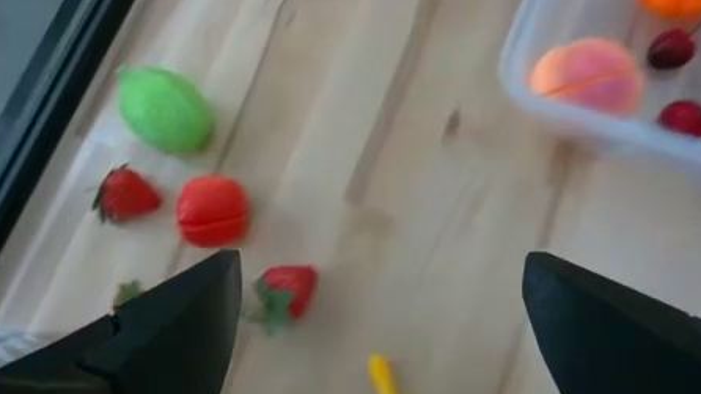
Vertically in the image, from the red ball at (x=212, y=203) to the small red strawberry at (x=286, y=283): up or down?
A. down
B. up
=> A. down
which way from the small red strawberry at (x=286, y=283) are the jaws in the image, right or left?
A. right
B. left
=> A. right
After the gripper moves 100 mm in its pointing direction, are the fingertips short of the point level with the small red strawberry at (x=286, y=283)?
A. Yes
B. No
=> A. Yes
